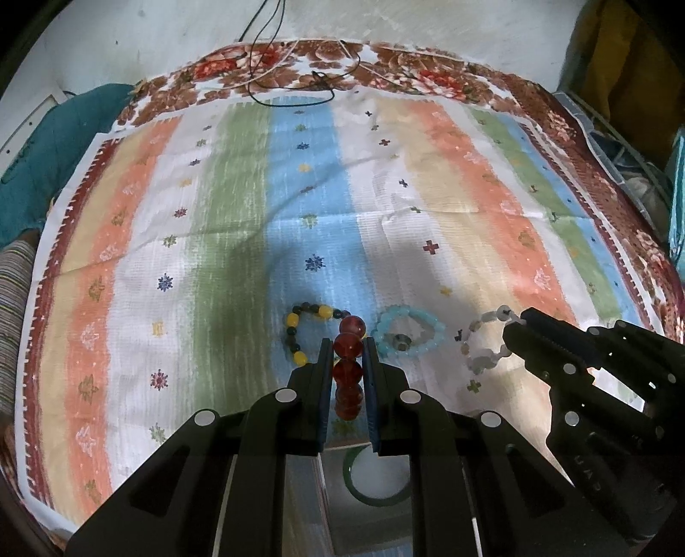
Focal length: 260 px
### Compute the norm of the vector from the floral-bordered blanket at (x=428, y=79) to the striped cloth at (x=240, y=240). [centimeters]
71.9

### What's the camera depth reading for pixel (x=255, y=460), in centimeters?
5.1

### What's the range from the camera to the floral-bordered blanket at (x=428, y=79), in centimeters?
58.1

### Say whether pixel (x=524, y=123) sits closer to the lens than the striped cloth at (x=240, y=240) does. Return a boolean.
False

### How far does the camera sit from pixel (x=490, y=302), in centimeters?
29.0

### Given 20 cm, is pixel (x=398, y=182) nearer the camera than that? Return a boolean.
False

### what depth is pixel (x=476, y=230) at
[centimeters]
33.9

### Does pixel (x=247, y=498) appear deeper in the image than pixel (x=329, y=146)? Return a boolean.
False

